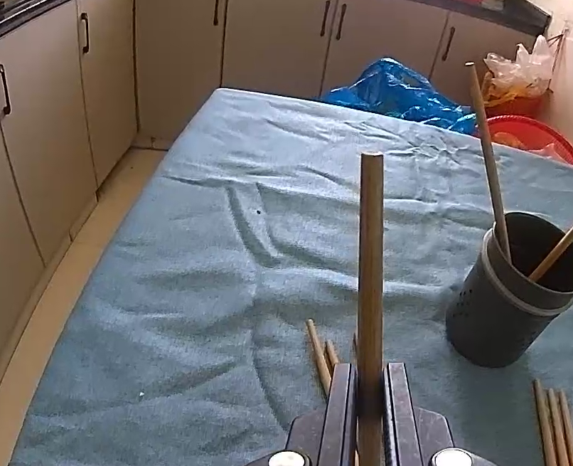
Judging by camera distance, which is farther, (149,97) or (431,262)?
(149,97)

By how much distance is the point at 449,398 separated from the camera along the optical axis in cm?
28.6

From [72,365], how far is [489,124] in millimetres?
977

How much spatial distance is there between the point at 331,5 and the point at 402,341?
1290 millimetres

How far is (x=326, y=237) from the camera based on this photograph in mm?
402

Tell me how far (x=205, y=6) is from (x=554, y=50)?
3.817 feet

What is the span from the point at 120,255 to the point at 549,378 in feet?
1.25

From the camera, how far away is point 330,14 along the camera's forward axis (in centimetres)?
132.4

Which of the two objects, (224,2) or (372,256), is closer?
(372,256)

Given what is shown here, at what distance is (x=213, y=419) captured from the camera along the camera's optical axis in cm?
26.3

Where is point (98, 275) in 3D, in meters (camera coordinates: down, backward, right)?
(0.033, -0.341, -0.159)

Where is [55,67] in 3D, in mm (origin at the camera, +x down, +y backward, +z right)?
(-456, -1035, -659)

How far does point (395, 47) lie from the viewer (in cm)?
136.1

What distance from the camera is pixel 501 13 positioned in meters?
1.21

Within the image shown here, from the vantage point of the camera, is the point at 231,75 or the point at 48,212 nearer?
the point at 48,212

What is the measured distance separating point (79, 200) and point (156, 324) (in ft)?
4.04

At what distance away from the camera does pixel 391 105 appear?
91.3 centimetres

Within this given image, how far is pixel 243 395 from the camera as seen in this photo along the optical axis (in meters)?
0.28

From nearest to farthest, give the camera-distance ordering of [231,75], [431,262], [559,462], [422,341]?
1. [559,462]
2. [422,341]
3. [431,262]
4. [231,75]

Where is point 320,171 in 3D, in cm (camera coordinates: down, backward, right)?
(-6.8, -48.2, 3.7)

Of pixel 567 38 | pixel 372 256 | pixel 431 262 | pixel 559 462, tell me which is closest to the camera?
pixel 372 256

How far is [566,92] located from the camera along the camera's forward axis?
3.400 feet

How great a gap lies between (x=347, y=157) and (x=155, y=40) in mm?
1273
